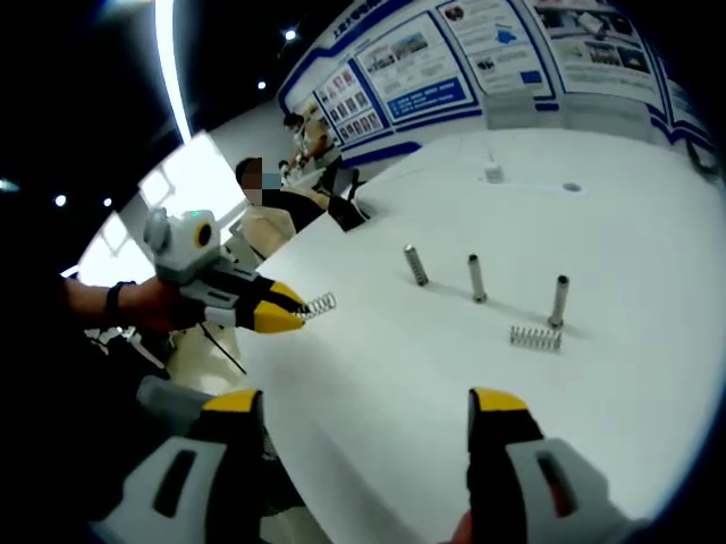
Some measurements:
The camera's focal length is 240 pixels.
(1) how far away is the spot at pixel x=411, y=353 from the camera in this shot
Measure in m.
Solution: 0.234
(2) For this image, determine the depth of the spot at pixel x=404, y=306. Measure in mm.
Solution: 289
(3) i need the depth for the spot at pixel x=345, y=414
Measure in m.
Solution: 0.210
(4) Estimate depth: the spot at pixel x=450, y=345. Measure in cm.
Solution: 21.8
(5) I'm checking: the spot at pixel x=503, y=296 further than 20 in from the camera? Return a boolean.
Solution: False
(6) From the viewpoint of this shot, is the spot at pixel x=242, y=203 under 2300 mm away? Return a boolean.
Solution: False
